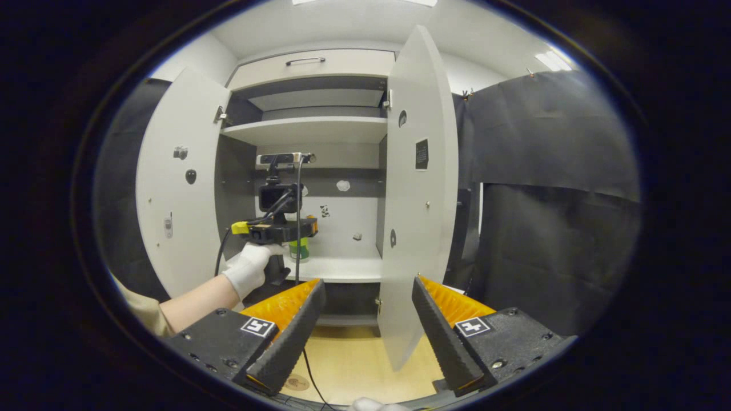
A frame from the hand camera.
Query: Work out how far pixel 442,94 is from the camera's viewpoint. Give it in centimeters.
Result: I'd estimate 14.8 cm.
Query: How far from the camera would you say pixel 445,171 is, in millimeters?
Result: Roughly 163 mm.
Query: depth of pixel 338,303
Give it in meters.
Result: 0.580 m, roughly.
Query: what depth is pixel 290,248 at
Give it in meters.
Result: 0.539 m, roughly.
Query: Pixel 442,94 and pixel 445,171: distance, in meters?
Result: About 0.101 m apart.
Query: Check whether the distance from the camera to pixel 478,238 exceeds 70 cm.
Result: yes
